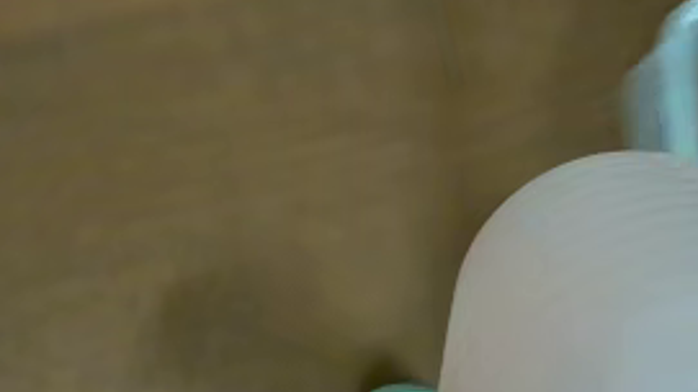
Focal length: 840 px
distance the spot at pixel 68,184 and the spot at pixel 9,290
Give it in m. approx. 0.054 metres
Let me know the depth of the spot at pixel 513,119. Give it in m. approx. 0.391 metres
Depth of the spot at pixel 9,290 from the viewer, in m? approx. 0.393 metres
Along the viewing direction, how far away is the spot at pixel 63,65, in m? approx. 0.397 metres
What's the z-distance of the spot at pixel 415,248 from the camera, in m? approx. 0.390 metres
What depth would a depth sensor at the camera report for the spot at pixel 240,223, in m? approx. 0.392 metres
